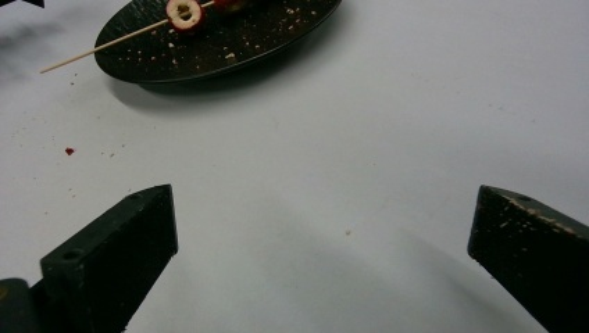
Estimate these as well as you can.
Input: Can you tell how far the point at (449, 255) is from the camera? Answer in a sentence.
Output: The z-distance from the camera to the point at (449, 255) is 114 mm.
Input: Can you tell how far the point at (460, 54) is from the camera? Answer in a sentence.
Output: The z-distance from the camera to the point at (460, 54) is 186 mm.
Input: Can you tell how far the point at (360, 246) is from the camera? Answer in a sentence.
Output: The z-distance from the camera to the point at (360, 246) is 123 mm.
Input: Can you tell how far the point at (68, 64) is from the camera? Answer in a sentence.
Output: The z-distance from the camera to the point at (68, 64) is 285 mm.
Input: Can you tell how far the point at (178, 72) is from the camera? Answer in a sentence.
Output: The z-distance from the camera to the point at (178, 72) is 197 mm.
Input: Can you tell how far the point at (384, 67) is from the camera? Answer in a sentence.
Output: The z-distance from the camera to the point at (384, 67) is 192 mm.
